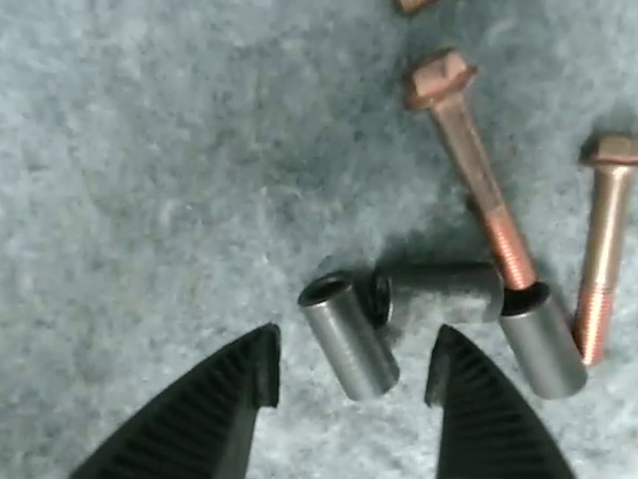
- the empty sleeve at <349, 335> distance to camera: 0.144 m
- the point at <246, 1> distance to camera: 0.130 m
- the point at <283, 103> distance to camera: 0.138 m
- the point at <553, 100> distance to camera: 0.153 m
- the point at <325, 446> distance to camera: 0.165 m
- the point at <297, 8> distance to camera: 0.133 m
